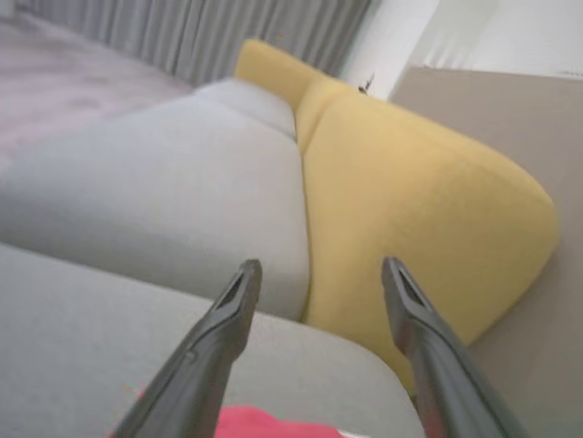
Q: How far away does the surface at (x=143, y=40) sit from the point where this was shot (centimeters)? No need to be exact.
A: The depth is 316 centimeters.
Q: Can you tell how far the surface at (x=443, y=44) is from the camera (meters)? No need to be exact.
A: Looks like 1.41 meters.
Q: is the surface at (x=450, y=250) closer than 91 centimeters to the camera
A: yes
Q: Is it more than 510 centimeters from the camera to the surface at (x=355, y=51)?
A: no
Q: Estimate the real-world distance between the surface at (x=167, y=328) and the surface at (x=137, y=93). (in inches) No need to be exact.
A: Estimated: 93 inches.
